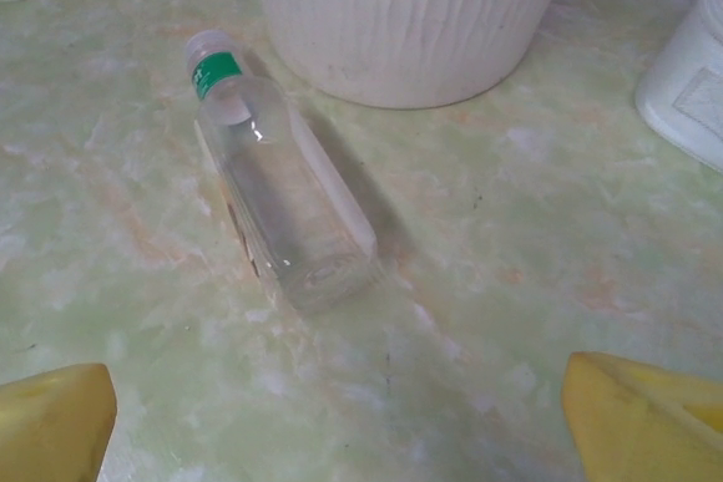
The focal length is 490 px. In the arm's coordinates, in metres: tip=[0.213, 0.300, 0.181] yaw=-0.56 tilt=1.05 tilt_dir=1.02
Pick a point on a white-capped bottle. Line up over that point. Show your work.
White-capped bottle: at (308, 238)
Going straight down, the gripper lands at: (344, 471)
Error right in the image ≈ -0.015 m
Error up in the image ≈ 0.101 m
Image right, in the arm's axes = (cos(yaw), sin(yaw)) = (cos(-0.56), sin(-0.56)) = (0.847, -0.531)
Image up, in the arm's axes = (-sin(yaw), cos(yaw)) = (0.531, 0.847)
Move = error right × image right + error up × image up = -0.015 × (0.847, -0.531) + 0.101 × (0.531, 0.847) = (0.041, 0.094) m
Target = tip + move = (0.213, 0.300) + (0.041, 0.094) = (0.254, 0.394) m
Distance to move = √(0.041² + 0.094²) = 0.103 m
Lined up to begin with (within 0.02 m)? 0.103 ≥ 0.02, so no
